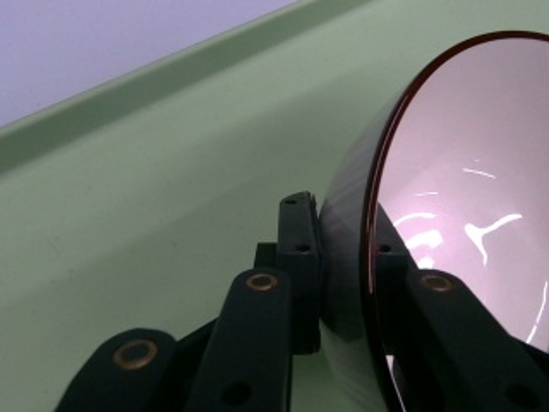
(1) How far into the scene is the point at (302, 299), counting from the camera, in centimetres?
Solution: about 8.0 cm
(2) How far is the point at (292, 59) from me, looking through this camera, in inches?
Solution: about 6.1 in
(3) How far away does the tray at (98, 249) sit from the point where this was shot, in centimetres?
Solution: about 11.6 cm
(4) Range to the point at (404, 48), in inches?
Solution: about 6.9 in
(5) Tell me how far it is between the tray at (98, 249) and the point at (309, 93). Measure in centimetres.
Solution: about 9.8 cm
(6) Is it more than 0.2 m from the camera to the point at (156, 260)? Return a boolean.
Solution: false
